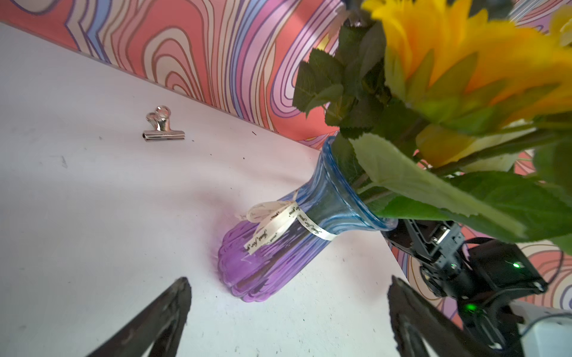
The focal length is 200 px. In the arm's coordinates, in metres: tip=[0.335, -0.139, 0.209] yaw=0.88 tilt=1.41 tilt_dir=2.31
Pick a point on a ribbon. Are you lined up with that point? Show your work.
Ribbon: pixel (277, 214)
Going straight down, the gripper lands: below the picture
Error right in the picture ≈ 0.024 m
Error up in the picture ≈ 0.082 m
Picture right, in the arm's axes = (cos(yaw), sin(yaw)) = (cos(0.88), sin(0.88)) = (0.637, 0.771)
Picture up, in the arm's axes = (-sin(yaw), cos(yaw)) = (-0.771, 0.637)
Move = error right × picture right + error up × picture up = 0.024 × (0.637, 0.771) + 0.082 × (-0.771, 0.637) = (-0.048, 0.071) m
New position = tip + move = (0.335, -0.139) + (-0.048, 0.071) = (0.287, -0.068) m
Distance to move = √((-0.048)² + 0.071²) = 0.086 m
Lined up (within 0.02 m)? 0.086 ≥ 0.02, so no
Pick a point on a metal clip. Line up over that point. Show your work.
Metal clip: pixel (158, 118)
Going straight down, the gripper lands: below the picture
Error right in the picture ≈ -0.137 m
Error up in the picture ≈ 0.277 m
Picture right, in the arm's axes = (cos(yaw), sin(yaw)) = (cos(0.88), sin(0.88)) = (0.637, 0.771)
Picture up, in the arm's axes = (-sin(yaw), cos(yaw)) = (-0.771, 0.637)
Move = error right × picture right + error up × picture up = -0.137 × (0.637, 0.771) + 0.277 × (-0.771, 0.637) = (-0.301, 0.071) m
New position = tip + move = (0.335, -0.139) + (-0.301, 0.071) = (0.034, -0.068) m
Distance to move = √((-0.301)² + 0.071²) = 0.309 m
Lined up before the move (within 0.02 m)? 0.309 ≥ 0.02, so no
